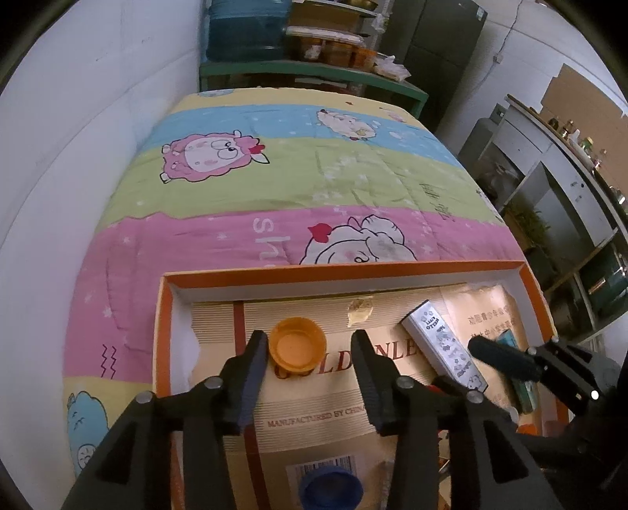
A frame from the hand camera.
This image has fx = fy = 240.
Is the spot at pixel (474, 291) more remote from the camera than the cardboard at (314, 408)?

yes

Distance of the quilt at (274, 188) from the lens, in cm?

roughly 19.7 centimetres

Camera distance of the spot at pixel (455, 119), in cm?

roughly 150.7 centimetres

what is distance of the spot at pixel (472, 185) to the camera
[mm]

roughly 294 millimetres

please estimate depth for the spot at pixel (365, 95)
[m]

roughly 1.666 metres

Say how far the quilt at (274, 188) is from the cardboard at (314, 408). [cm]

roughly 17.0 centimetres

